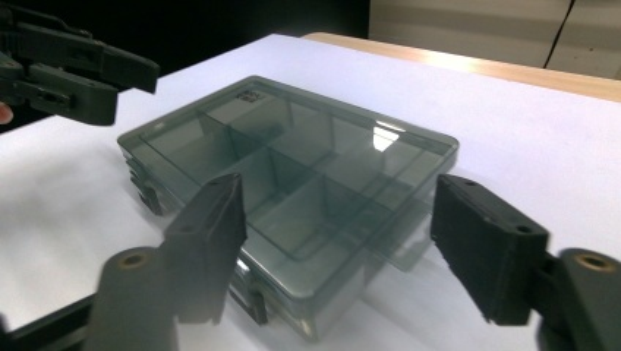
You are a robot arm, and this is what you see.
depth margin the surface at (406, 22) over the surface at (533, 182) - 1.254 m
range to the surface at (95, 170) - 0.298 m
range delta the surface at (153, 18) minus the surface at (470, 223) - 0.610 m
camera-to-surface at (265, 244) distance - 0.143 m
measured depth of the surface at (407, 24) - 1.463 m
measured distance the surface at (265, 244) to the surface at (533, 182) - 0.187 m
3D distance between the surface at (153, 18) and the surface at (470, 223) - 0.802 m
